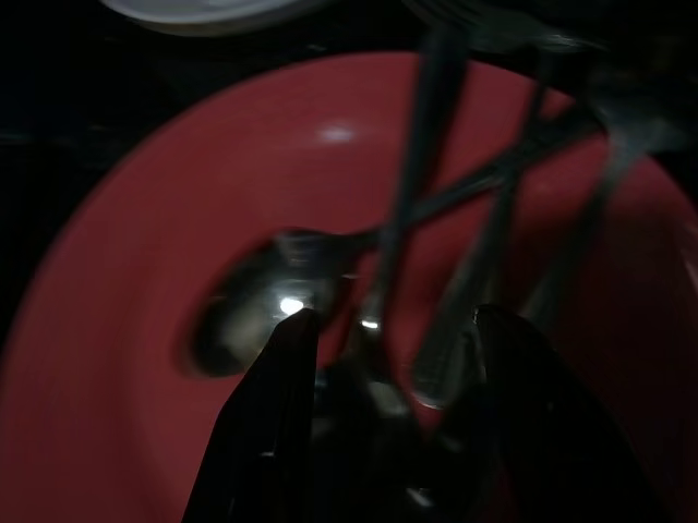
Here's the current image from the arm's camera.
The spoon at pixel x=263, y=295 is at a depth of 15cm.
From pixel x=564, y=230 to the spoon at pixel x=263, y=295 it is 9cm.
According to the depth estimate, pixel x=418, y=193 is 15cm from the camera.
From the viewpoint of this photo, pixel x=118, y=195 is 17cm away.
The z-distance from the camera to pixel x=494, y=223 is 13cm.
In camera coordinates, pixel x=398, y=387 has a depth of 12cm.
